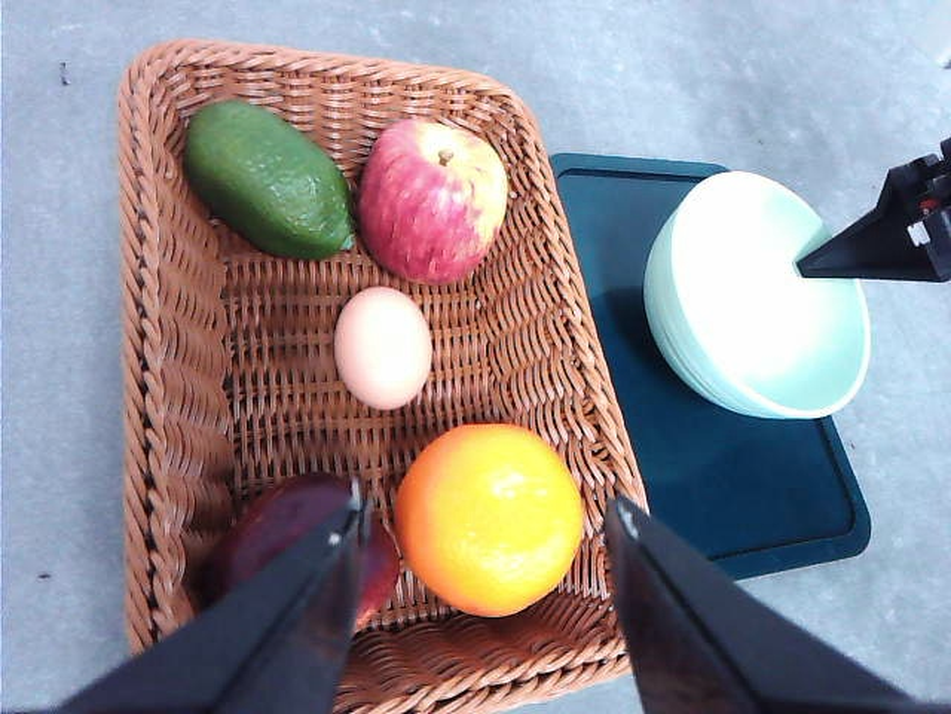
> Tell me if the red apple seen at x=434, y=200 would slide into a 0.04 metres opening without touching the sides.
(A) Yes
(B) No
B
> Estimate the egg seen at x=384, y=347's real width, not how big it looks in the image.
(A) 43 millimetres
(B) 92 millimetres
A
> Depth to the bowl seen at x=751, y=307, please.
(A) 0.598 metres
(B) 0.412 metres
B
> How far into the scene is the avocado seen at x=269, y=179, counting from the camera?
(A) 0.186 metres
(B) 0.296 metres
B
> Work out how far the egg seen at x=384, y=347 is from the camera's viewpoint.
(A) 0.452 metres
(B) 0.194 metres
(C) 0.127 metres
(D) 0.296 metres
D
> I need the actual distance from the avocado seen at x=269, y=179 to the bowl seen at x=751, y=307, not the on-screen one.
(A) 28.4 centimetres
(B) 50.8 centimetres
A
